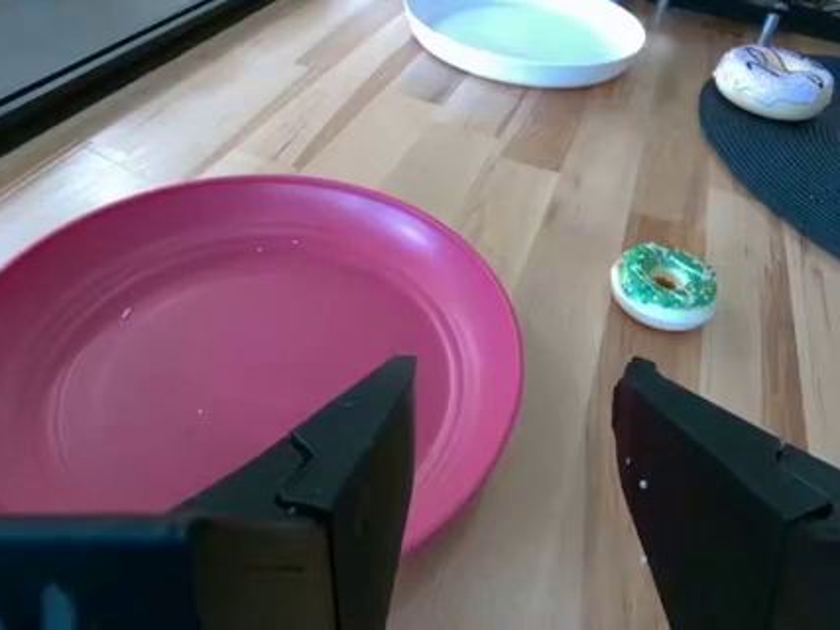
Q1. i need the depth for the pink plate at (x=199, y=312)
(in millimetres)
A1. about 263 millimetres

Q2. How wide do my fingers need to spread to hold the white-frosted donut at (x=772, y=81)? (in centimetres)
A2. about 8.2 centimetres

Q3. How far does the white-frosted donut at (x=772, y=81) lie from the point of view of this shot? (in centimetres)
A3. about 45.2 centimetres

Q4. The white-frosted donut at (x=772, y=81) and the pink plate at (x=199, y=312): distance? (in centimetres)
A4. about 40.9 centimetres

